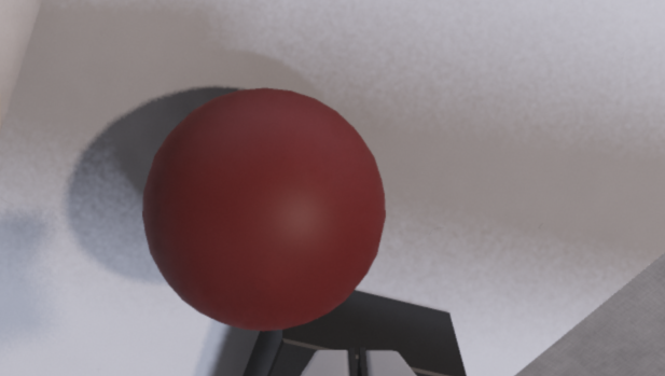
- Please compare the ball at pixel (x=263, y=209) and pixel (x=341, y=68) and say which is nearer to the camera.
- Should be the ball at pixel (x=263, y=209).
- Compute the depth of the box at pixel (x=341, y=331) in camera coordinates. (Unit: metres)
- I'd estimate 0.260 m.
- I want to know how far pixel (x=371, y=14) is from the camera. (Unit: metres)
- Around 0.229 m.
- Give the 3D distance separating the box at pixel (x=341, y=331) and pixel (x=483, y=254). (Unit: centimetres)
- Around 5.7 cm.
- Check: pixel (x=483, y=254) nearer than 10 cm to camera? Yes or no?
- No
